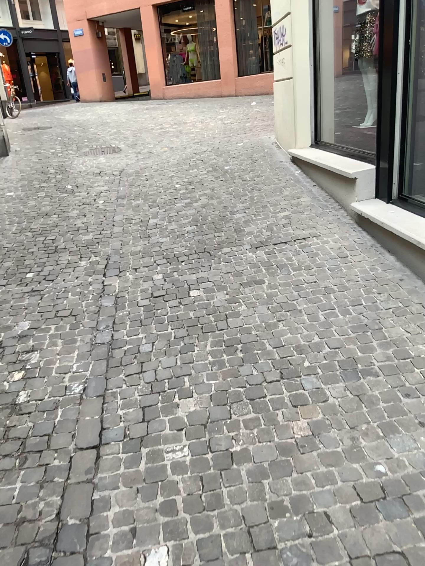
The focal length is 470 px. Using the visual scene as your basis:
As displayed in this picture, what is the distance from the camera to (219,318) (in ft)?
10.5

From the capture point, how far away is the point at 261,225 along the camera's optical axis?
461 cm

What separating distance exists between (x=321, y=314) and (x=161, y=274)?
1427 mm

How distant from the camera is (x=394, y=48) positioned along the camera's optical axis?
152 inches

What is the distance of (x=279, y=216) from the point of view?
15.6 ft

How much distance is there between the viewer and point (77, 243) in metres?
4.77

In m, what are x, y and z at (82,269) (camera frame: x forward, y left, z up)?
(4.18, 1.15, 0.06)

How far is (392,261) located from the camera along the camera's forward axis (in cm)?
367

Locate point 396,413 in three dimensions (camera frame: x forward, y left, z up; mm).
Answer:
(2275, -888, -658)

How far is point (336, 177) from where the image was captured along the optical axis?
16.3ft

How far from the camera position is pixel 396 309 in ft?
10.1

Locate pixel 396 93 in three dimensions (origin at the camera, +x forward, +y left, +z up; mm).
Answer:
(3844, -1500, 1496)

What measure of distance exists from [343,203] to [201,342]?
247 centimetres

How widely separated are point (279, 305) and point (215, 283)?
0.62 meters

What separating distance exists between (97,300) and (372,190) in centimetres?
259

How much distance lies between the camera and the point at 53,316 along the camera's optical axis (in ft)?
11.3
